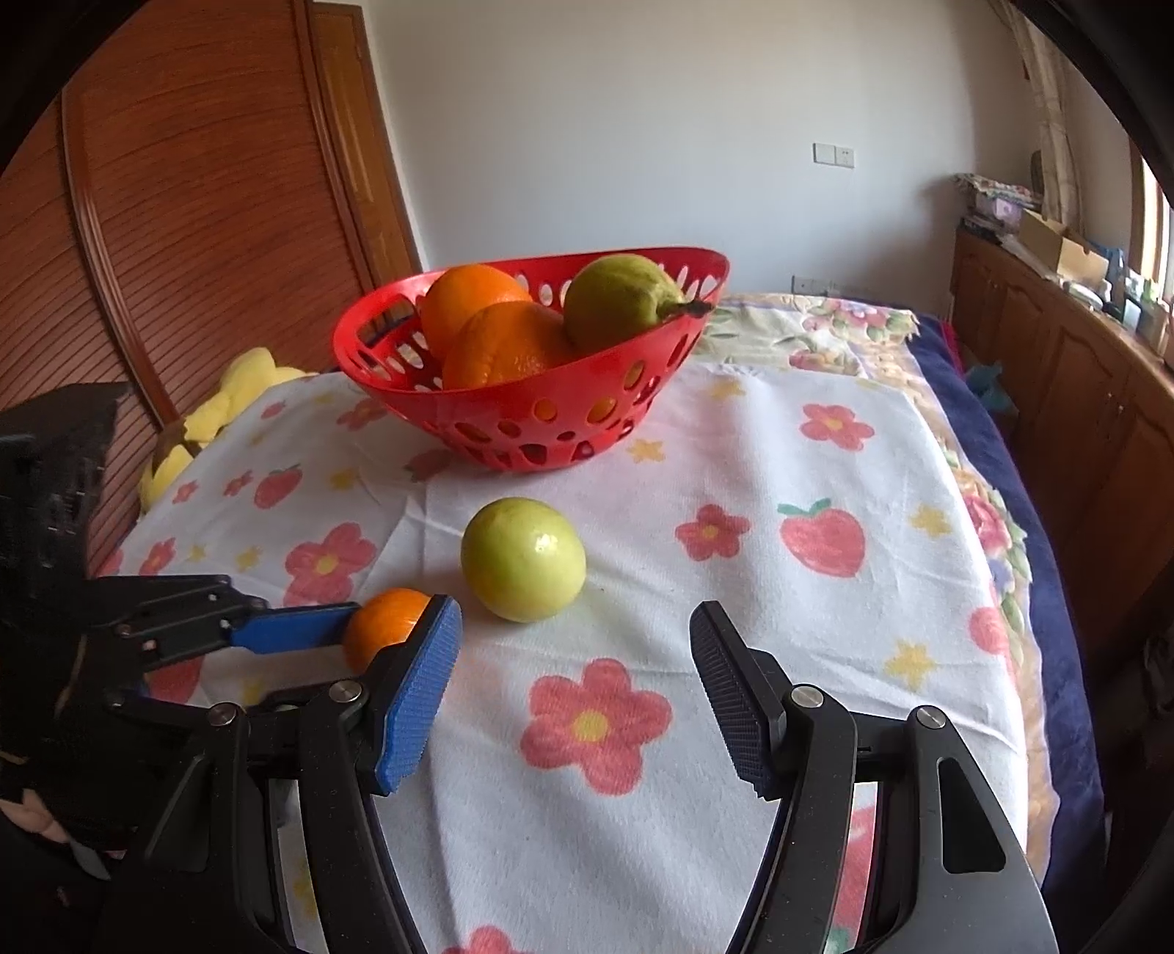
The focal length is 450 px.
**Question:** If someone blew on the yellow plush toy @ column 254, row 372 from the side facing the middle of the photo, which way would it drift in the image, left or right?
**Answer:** left

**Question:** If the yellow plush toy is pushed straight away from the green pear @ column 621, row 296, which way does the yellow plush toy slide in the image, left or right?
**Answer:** left

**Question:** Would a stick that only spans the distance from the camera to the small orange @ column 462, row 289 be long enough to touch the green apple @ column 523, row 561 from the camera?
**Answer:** yes

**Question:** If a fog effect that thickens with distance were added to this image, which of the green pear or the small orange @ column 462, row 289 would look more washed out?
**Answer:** the small orange

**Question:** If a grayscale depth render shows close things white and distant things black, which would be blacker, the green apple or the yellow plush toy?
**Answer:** the yellow plush toy

